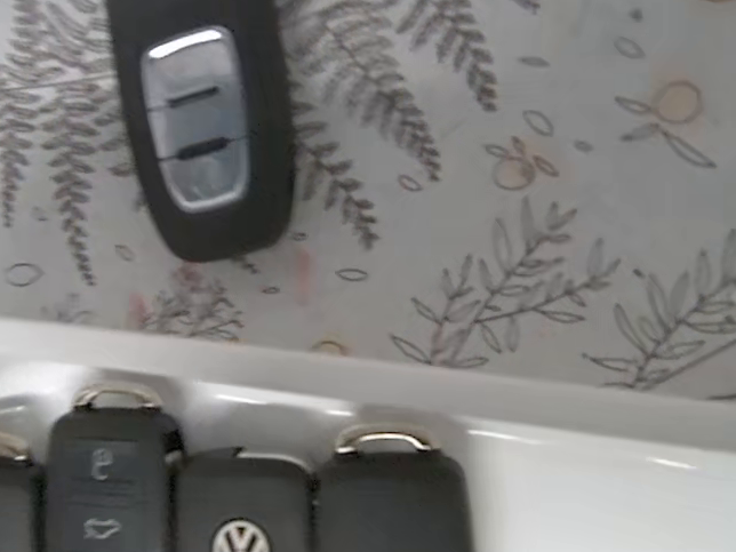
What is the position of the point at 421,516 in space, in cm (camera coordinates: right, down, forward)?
(1.0, 4.6, 15.6)

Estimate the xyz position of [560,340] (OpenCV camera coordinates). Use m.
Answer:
(0.040, 0.013, 0.170)

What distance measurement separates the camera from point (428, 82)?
0.576ft

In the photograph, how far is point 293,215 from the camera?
0.590ft

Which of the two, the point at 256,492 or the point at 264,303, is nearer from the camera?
the point at 256,492

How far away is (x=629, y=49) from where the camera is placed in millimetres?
169

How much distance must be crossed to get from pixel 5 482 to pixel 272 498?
6.6 cm

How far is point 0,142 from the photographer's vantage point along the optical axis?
0.19 m

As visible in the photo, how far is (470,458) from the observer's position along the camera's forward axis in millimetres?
169

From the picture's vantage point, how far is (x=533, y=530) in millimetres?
167

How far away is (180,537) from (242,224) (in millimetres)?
66

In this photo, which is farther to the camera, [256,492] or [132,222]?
[132,222]

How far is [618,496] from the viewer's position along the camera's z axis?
16.5 cm

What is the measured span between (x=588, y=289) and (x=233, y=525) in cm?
8.9

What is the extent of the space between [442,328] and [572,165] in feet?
0.14

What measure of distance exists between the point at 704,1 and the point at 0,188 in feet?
0.55

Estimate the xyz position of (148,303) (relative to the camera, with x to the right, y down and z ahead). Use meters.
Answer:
(-0.055, 0.007, 0.186)

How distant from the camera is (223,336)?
0.18 meters

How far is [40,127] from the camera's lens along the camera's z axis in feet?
0.63

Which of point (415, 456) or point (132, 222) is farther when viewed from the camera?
point (132, 222)

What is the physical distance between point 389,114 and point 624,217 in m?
0.05
